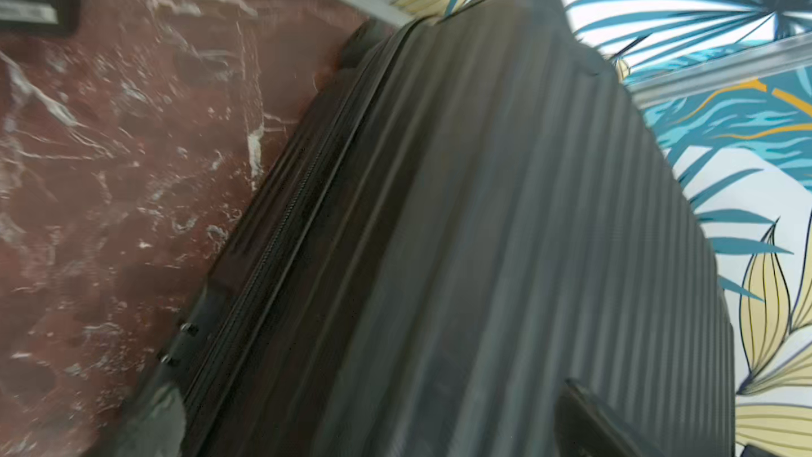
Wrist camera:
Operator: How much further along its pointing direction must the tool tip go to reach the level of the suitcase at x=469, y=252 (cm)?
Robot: 2.7
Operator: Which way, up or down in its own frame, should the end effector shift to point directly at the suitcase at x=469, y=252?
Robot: up
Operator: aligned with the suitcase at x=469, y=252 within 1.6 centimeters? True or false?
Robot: false
